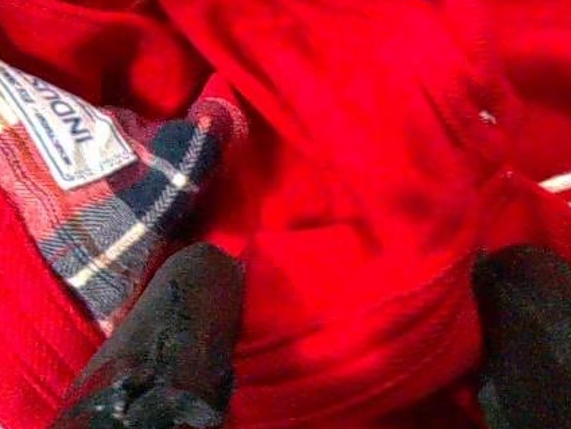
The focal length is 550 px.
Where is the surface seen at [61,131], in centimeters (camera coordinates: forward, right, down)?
(10.8, -4.4, -1.6)

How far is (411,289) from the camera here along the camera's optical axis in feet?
0.299

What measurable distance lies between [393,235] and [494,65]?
0.035 meters

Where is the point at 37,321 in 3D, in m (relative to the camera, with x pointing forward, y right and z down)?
(0.100, -0.045, 0.019)

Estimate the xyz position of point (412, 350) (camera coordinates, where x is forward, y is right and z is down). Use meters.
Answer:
(0.090, 0.021, 0.023)

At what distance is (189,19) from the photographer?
0.420 feet

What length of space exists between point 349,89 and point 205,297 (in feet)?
0.163

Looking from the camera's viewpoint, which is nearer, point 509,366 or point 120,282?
point 509,366

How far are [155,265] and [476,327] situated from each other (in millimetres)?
61

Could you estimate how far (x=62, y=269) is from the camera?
0.338 feet

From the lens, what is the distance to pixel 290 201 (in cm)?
11.8

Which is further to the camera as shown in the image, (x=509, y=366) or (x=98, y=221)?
(x=98, y=221)

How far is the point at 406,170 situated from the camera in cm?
9.7

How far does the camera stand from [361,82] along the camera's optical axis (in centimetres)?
10.3

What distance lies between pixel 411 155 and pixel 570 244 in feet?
0.110

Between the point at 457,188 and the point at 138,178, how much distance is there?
0.205ft

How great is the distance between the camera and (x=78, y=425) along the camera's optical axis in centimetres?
6.0

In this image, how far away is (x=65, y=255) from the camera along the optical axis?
10.3 centimetres

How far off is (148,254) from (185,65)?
52mm

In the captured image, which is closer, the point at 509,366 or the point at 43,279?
the point at 509,366

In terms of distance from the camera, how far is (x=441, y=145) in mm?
97
